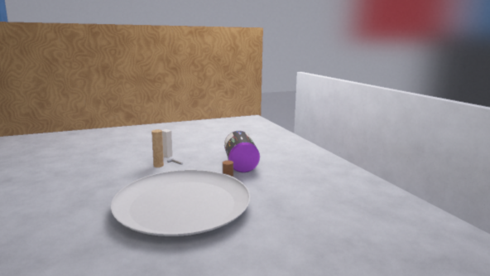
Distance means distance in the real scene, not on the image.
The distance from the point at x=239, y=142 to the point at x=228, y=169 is 70 mm.
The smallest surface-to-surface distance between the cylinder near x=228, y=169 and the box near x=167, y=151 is 190 mm.
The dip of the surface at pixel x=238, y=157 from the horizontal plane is 90 deg.
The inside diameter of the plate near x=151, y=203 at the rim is 247 mm.
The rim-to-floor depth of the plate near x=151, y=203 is 16 mm.
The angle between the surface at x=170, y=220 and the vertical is 90 deg.
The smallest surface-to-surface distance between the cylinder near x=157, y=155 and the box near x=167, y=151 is 42 mm.
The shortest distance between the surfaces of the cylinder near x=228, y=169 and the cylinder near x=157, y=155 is 160 mm.
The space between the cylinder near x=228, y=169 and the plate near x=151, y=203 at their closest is 10 mm.
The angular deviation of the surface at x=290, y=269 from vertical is 90 deg.
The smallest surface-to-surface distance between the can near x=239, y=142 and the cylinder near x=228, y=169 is 12 mm.
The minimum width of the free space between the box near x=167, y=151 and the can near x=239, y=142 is 137 mm.
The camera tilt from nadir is 73 deg.
